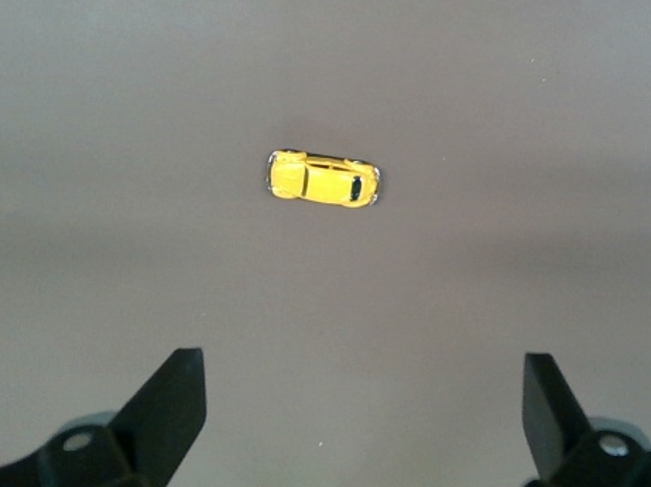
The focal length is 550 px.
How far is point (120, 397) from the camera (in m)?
0.60
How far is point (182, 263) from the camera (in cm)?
57.5
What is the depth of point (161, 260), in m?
0.57
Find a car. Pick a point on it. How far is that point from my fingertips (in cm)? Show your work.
Where the fingertips would meet: at (368, 364), depth ≈ 16.4 cm
Car: at (308, 177), depth ≈ 52.8 cm
Forward = object depth - fingertip depth = 52.8 - 16.4 = 36.4 cm
Right of the fingertips ≈ -8.2 cm
Down from the fingertips ≈ -4.9 cm
Total distance = √(forward² + right² + down²) = √(36.4² + (-8.2)² + (-4.9)²) = 37.6 cm
